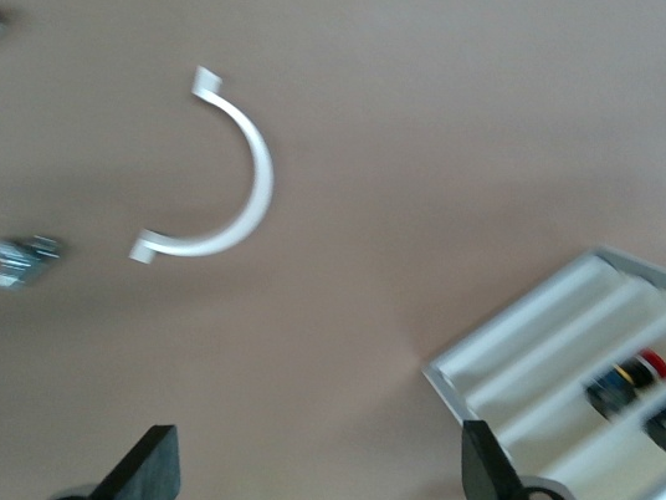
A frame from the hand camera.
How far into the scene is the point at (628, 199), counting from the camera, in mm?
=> Roughly 600 millimeters.
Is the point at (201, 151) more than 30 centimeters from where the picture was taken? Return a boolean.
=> True
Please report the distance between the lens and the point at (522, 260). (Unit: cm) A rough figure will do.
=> Approximately 60 centimeters.
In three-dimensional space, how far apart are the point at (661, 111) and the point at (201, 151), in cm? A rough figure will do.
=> Straight line: 54 centimeters.
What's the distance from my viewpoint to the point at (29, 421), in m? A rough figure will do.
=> Estimated at 0.53 meters.
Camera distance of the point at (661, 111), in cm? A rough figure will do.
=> It's 57 centimeters away.
